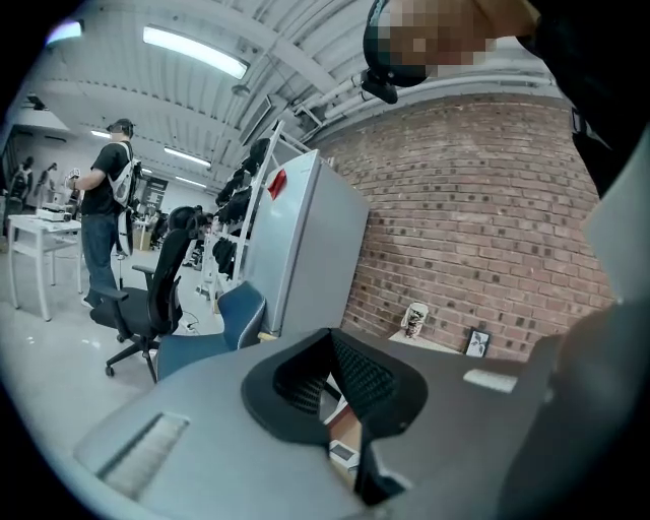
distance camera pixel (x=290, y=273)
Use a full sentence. The range from the camera to pixel (x=290, y=273) is 63.1 centimetres.
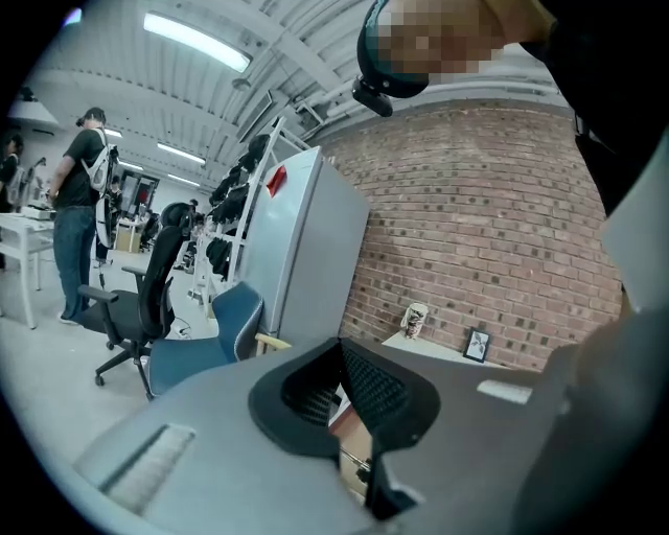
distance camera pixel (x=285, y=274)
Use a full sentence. The range from the camera to pixel (x=285, y=274) is 60.8 centimetres.
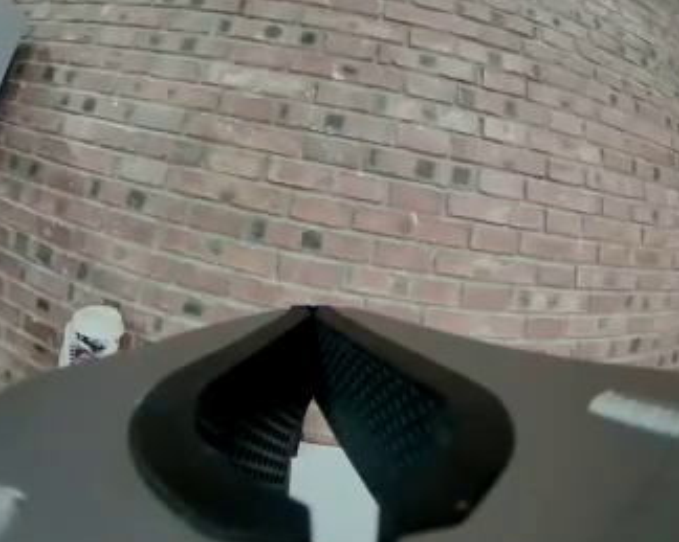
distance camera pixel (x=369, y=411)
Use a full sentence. The range from the camera to pixel (x=369, y=411) is 9.6 centimetres.
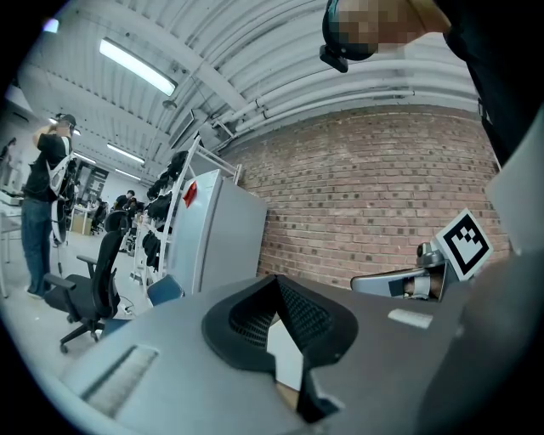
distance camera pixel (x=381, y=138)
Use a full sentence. The range from the camera to pixel (x=381, y=138) is 75.4 centimetres.
